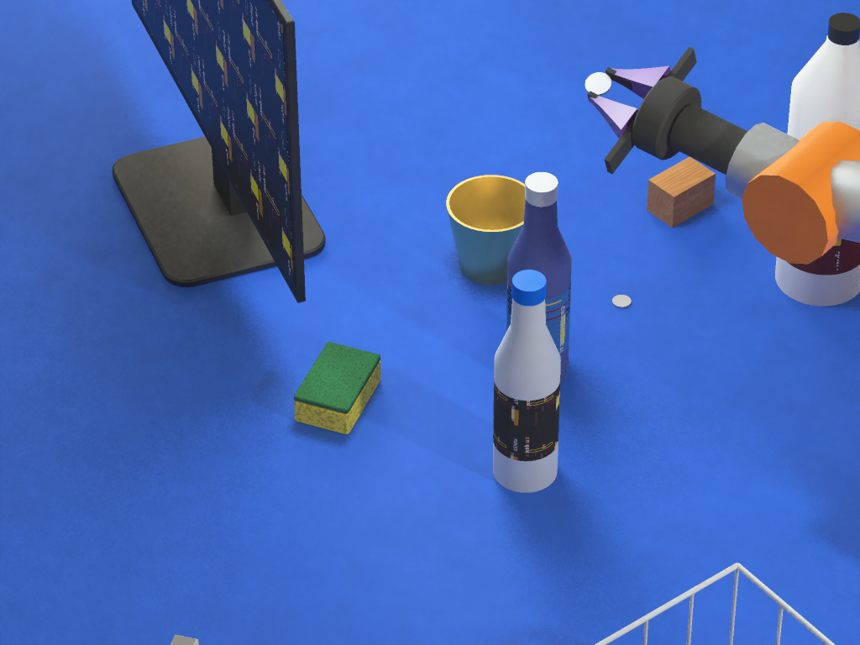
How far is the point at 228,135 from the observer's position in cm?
310.0

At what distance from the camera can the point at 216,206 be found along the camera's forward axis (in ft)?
10.596

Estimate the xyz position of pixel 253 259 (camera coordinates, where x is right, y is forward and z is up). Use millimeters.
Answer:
(-176, 3165, 62)

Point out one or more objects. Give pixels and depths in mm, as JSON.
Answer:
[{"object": "block", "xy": [680, 191], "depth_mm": 3196}, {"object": "coin", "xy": [598, 83], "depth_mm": 2788}]

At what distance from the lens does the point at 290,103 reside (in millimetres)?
2847

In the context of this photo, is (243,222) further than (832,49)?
Yes

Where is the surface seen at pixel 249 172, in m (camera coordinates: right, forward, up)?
(-0.174, 3.055, 0.144)

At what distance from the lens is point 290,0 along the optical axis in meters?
3.520

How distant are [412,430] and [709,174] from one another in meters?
0.453

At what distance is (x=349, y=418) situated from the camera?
2975mm

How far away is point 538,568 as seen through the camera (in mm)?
2852

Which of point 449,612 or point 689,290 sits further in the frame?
point 689,290

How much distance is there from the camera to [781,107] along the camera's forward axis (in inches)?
132.57

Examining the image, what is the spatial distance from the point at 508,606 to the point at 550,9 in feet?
3.001

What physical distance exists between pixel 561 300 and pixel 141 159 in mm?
552

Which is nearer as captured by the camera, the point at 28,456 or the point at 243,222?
the point at 28,456

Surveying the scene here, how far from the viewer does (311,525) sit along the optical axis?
2.894m

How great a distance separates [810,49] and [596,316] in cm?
50.7
